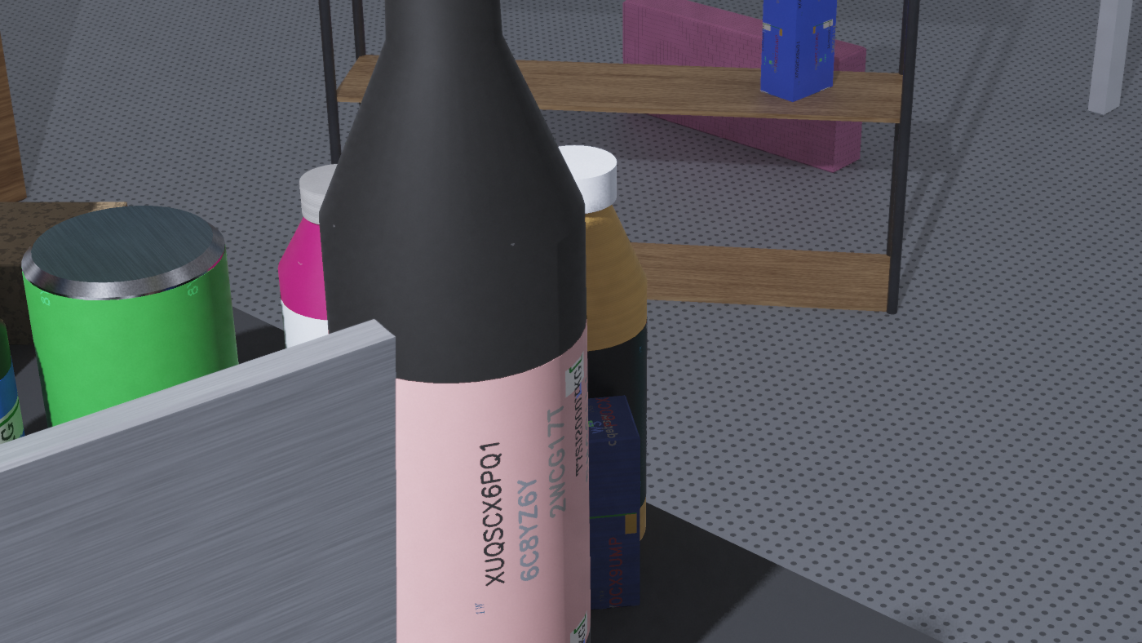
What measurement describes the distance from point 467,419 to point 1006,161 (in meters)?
2.804

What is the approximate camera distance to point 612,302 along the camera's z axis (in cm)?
66.7

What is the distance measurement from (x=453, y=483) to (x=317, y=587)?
12.2 cm

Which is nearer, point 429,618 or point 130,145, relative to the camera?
point 429,618

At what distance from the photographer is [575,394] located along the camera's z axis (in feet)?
1.832

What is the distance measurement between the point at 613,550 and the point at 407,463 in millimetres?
149

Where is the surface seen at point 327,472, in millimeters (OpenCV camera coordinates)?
(-52, 33, 412)

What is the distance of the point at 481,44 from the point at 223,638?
0.180 metres

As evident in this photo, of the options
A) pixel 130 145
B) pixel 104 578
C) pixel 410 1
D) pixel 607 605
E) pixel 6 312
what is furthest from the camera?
pixel 130 145

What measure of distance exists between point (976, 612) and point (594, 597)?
1.514 m

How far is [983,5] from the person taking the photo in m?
3.937

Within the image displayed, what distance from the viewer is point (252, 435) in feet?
1.294

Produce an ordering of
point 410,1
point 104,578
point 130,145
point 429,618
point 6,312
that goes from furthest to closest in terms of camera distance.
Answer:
point 130,145 > point 6,312 > point 429,618 > point 410,1 > point 104,578

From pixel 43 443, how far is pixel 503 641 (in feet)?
0.770

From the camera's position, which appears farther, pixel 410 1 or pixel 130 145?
pixel 130 145

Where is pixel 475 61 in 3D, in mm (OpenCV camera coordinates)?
(-26, -69, 513)

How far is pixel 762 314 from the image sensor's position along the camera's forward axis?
274.7 cm

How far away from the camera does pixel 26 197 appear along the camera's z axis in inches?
123.62

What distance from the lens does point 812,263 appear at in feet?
9.439

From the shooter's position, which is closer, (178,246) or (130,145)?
(178,246)

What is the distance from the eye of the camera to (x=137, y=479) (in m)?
0.381

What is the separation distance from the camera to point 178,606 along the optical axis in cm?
40.4

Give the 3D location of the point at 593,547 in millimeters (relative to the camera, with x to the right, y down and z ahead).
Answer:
(8, 80, 675)
